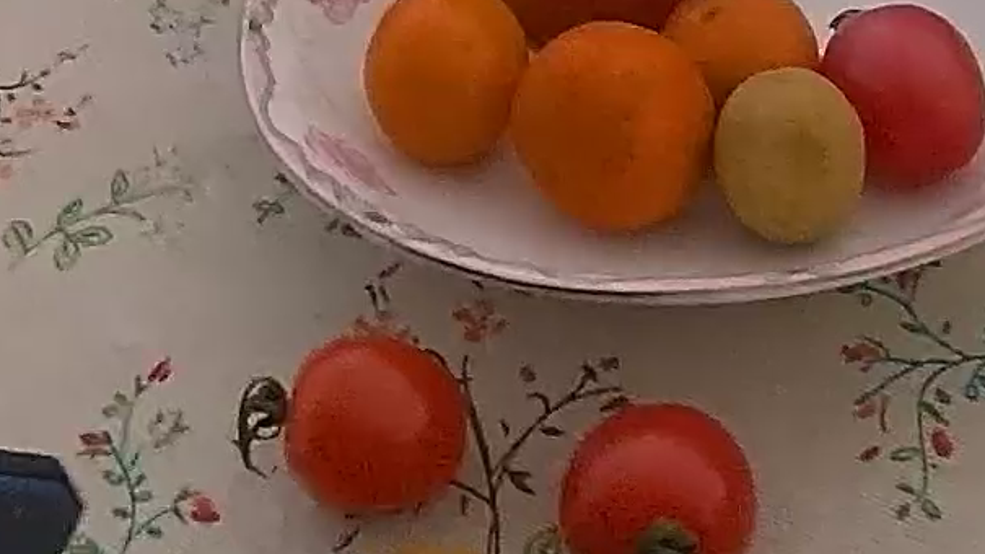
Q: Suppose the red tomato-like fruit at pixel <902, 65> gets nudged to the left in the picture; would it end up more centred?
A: Yes
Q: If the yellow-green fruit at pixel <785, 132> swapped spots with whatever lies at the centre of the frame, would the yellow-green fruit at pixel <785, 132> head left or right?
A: Left
